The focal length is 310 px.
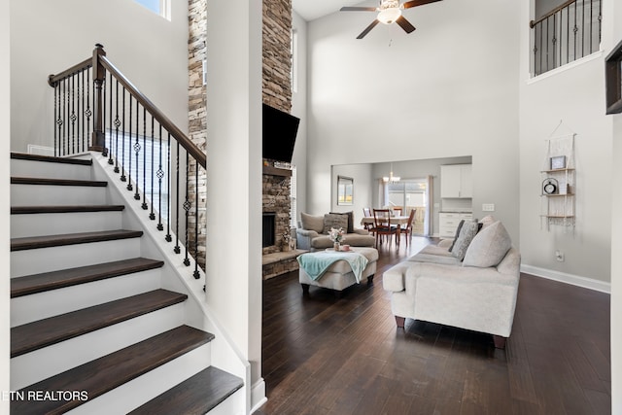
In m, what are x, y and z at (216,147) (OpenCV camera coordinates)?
(-0.58, -0.37, 1.87)

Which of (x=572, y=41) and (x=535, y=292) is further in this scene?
(x=572, y=41)

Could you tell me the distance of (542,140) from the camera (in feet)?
15.9

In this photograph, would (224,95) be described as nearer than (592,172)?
Yes

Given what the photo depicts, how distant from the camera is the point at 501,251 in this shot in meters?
2.68

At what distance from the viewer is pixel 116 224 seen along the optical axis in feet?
7.90

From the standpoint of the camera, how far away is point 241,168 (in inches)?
68.7

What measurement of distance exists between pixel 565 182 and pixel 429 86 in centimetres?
306

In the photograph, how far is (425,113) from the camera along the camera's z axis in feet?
20.6

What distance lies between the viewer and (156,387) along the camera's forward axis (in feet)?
5.04

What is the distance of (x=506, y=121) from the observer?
5.42m

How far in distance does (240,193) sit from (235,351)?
0.91 meters

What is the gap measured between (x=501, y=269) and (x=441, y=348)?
0.84 meters

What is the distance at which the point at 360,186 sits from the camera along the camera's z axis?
1070cm

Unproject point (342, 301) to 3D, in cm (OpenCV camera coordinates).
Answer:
(38, 114, 368)

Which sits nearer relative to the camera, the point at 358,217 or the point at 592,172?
the point at 592,172

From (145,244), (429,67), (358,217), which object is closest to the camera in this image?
(145,244)

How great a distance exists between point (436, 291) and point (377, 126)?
487 centimetres

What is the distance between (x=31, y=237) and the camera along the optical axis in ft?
6.28

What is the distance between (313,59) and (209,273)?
24.1ft

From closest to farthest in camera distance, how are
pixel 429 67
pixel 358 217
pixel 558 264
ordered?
pixel 558 264
pixel 429 67
pixel 358 217

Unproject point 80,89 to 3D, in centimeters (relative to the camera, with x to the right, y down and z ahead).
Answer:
(-306, -156, 404)

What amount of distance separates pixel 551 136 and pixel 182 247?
5455mm
